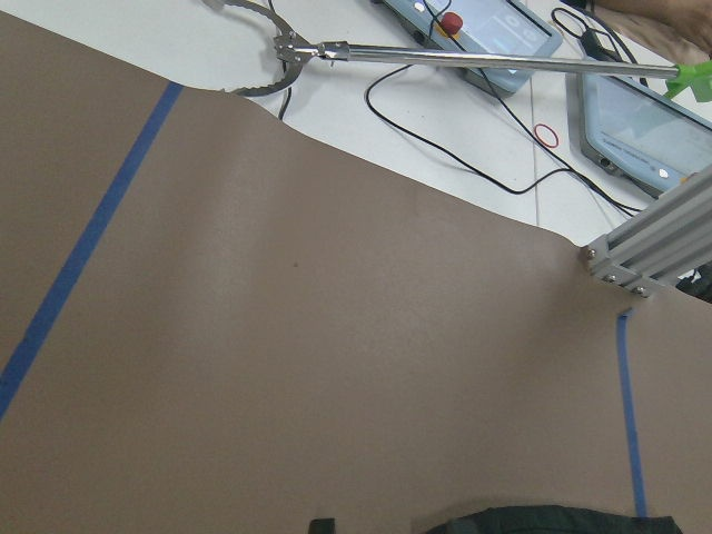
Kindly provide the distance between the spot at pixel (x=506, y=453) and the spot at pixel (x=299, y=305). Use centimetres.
16.4 cm

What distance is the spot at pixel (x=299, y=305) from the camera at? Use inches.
13.0 in

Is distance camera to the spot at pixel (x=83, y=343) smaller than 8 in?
No

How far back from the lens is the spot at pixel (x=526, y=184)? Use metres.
0.657 m

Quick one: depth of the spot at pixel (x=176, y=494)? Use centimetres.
25.6 cm

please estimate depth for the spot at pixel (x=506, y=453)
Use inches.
13.1 in

